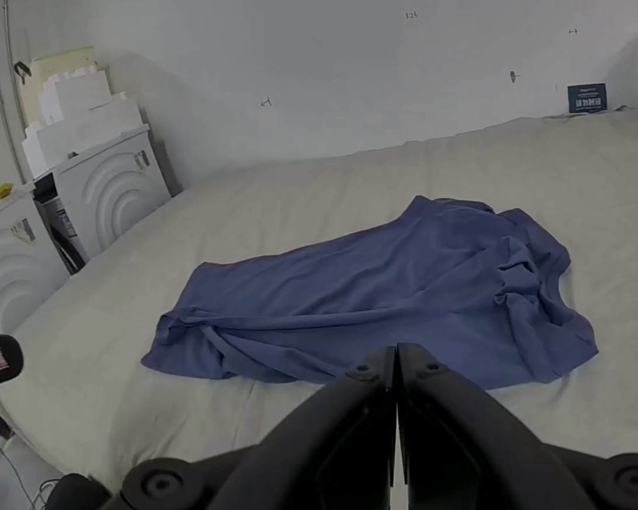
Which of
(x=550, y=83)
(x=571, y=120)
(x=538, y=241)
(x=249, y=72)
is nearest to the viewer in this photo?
(x=538, y=241)

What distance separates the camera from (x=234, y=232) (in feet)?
2.71

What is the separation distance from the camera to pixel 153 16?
1195mm

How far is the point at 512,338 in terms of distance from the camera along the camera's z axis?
1.015ft

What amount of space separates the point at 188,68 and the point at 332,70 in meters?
0.69

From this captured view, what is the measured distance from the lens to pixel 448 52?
3.172ft

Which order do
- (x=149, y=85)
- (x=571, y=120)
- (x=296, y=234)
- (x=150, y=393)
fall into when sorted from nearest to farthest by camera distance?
(x=150, y=393)
(x=296, y=234)
(x=571, y=120)
(x=149, y=85)

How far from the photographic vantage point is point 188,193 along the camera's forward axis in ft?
4.31

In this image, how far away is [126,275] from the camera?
0.80 m

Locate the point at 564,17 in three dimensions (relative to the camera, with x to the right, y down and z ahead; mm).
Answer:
(845, -854, 736)

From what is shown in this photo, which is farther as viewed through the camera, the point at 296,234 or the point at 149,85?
the point at 149,85

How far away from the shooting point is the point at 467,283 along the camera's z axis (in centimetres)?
40.3

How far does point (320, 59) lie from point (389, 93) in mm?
301

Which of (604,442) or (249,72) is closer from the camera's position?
(604,442)

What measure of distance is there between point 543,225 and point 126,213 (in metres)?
1.46

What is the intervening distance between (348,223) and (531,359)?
1.547 feet

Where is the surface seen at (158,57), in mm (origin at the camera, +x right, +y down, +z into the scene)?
(-829, -877, 1305)

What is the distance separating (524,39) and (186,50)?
142.1 centimetres

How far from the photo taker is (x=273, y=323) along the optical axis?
47.6cm

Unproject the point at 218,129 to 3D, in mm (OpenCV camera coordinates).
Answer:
(-482, -546, 1414)

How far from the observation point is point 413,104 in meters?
1.11

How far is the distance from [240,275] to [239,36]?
107.6 cm

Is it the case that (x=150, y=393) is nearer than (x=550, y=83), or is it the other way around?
(x=150, y=393)
